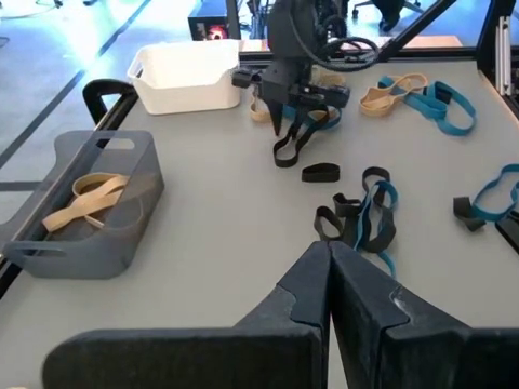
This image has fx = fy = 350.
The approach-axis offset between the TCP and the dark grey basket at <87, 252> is 8.9 in.
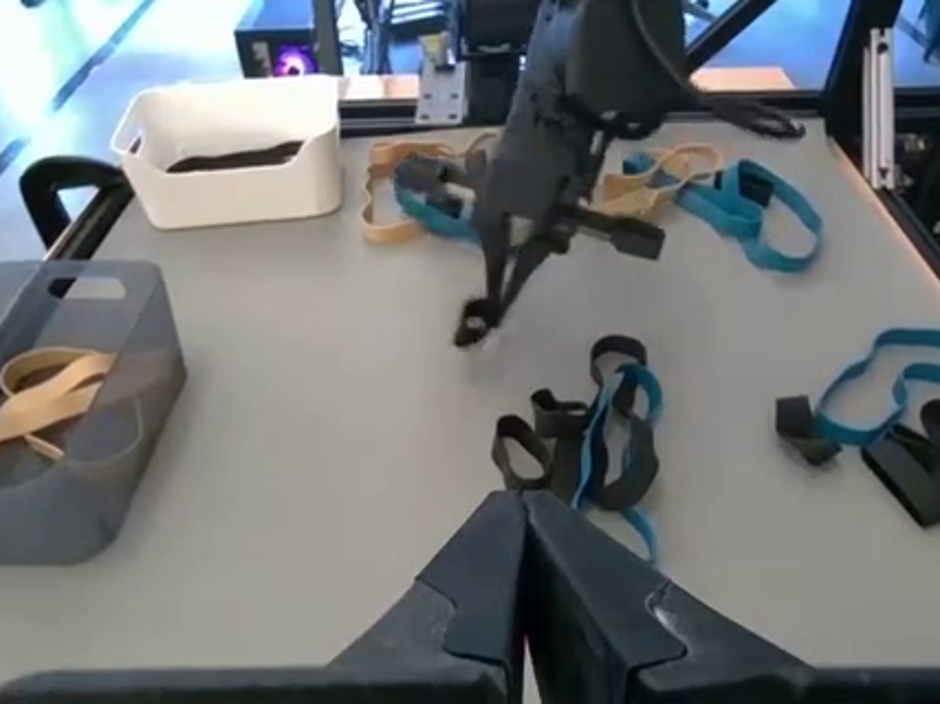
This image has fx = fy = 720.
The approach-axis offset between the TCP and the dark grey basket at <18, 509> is 8.9 in.
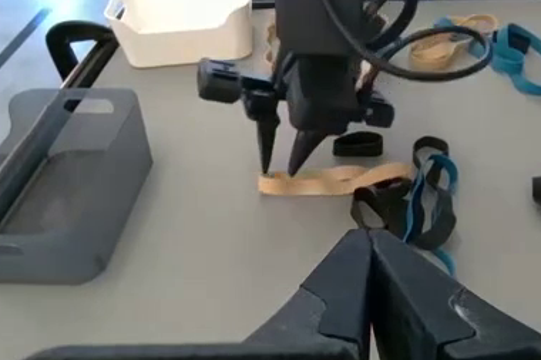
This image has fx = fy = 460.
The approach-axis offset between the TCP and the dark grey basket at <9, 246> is 8.7 in.
